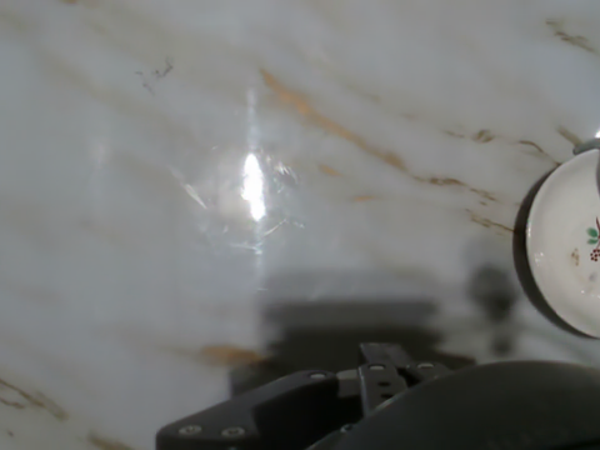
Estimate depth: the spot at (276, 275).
~31.3 centimeters
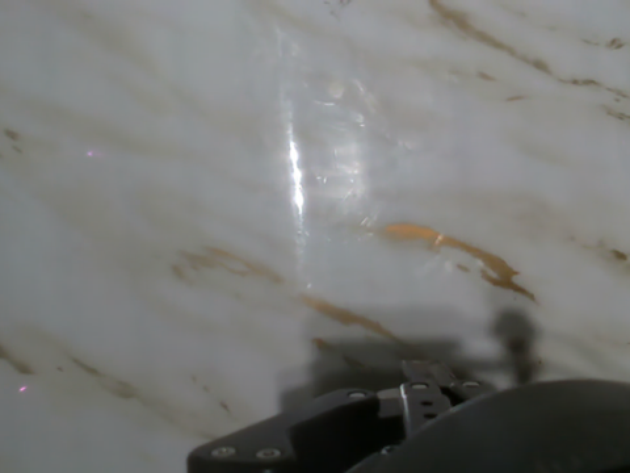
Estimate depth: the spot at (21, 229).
~40.2 centimeters
